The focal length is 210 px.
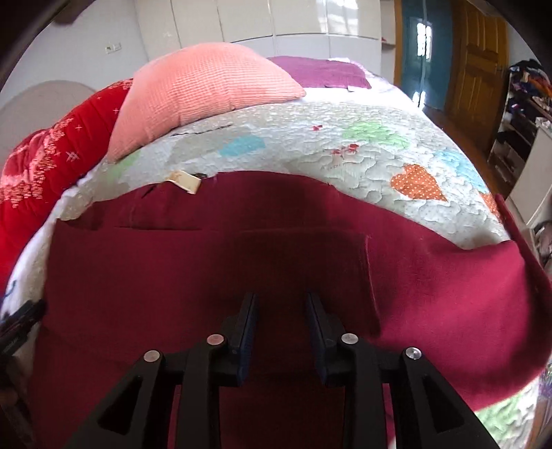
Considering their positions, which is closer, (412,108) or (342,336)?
(342,336)

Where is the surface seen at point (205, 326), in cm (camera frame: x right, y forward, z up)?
(-4.3, 11.6, -4.9)

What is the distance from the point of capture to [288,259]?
0.419ft

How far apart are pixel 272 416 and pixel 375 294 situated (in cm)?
8.7

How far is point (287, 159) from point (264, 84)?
0.733 feet

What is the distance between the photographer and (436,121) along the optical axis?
1.564 m

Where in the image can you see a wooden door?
(480, 66)

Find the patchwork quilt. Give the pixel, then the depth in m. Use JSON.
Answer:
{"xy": [311, 145], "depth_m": 0.229}

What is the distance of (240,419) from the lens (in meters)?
0.083

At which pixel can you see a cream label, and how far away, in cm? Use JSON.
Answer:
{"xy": [185, 181], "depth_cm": 19.8}

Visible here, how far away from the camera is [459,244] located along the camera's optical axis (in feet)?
0.425

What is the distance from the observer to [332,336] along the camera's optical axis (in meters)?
0.079

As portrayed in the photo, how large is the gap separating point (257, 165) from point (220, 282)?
0.472 feet

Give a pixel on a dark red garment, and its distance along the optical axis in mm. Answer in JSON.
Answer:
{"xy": [214, 263], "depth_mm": 136}

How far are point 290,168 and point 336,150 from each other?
0.196ft

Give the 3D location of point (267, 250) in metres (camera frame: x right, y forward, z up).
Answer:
(-0.006, 0.132, -0.004)

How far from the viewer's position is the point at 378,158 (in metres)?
0.198

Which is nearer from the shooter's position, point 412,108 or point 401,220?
point 401,220

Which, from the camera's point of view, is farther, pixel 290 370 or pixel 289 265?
pixel 289 265

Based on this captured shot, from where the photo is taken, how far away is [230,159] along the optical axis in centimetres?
23.8

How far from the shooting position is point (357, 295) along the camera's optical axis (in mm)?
112
